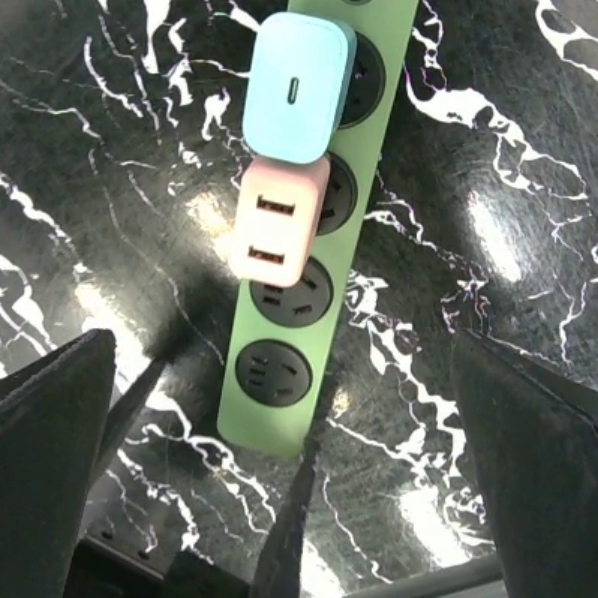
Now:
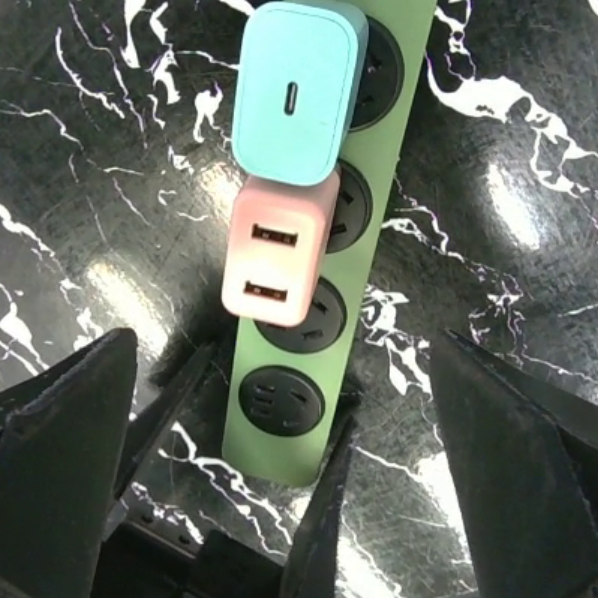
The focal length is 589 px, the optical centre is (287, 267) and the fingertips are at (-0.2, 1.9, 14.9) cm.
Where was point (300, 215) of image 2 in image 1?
[298, 189]
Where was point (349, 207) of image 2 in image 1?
[337, 194]
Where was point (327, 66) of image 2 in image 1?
[323, 65]
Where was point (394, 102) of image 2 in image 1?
[377, 104]
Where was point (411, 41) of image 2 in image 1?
[392, 53]
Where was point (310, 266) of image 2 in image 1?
[305, 233]
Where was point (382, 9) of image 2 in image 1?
[368, 26]
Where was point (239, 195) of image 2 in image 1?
[245, 175]
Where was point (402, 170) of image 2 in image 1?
[383, 167]
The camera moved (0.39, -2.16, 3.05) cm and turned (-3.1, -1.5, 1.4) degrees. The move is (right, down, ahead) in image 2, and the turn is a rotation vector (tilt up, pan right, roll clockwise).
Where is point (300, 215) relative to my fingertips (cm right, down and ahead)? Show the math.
In image 1: (298, 189)
Lens distortion: small
With the camera's turn undone = (298, 189) rotated by (3.1, 1.5, -1.4) degrees = (311, 156)
Disparity in y = 156 - 215 = -59 px
Pixels from centre = 156 - 267 = -111 px
Depth = (focal length · move down - pixels from centre · move ahead) / disparity = (589 · (-2.16) - (-111) · 3.05) / (-59) = (-1272.24 - (-338.55)) / (-59) = -933.69 / (-59) = 15.8 cm
Right of the camera = (x - centre x) · depth / focal length = (300 - 287) · 15.8 / 589 = 0.3 cm
Down from the camera = (y - centre y) · depth / focal length = (215 - 267) · 15.8 / 589 = -1.4 cm
Offset = (right, down, depth) - fingertips = (0.3, -1.4, 15.8) - (-0.2, 1.9, 14.9) = (0.5, -3.3, 0.9) cm
Would the fingertips close on that exact spot? no
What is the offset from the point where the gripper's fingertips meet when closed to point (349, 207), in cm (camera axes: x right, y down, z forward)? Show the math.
In image 1: (337, 194)
Lens distortion: small
With the camera's turn undone = (337, 194) rotated by (3.1, 1.5, -1.4) degrees = (351, 160)
Disparity in y = 160 - 207 = -47 px
Pixels from centre = 160 - 267 = -107 px
Depth = (focal length · move down - pixels from centre · move ahead) / disparity = (589 · (-2.16) - (-107) · 3.05) / (-47) = (-1272.24 - (-326.35)) / (-47) = -945.89 / (-47) = 20.1 cm
Right of the camera = (x - centre x) · depth / focal length = (349 - 287) · 20.1 / 589 = 2.1 cm
Down from the camera = (y - centre y) · depth / focal length = (207 - 267) · 20.1 / 589 = -2.0 cm
Offset = (right, down, depth) - fingertips = (2.1, -2.0, 20.1) - (-0.2, 1.9, 14.9) = (2.3, -3.9, 5.2) cm
Would the fingertips close on that exact spot? no
